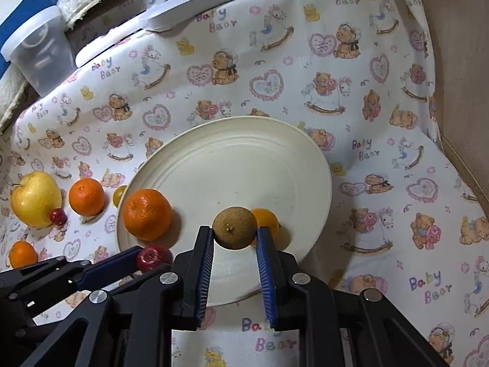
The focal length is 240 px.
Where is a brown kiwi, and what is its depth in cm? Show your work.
Location: (233, 227)
Endpoints: (229, 207), (240, 248)
Size in pixels = √((240 - 229)² + (248 - 207)²) = 42 px
Physical size ≈ 2.2 cm
Depth = focal length × physical size / size in pixels = 240 × 2.2 / 42 = 12.6 cm
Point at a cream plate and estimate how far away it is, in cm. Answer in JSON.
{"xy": [250, 161], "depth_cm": 23.4}
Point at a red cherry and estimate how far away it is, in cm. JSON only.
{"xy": [154, 255], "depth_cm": 15.1}
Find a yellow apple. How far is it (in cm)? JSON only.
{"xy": [36, 196], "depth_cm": 24.5}
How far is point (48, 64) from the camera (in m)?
0.217
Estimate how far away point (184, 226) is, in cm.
20.7
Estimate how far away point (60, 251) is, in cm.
23.6
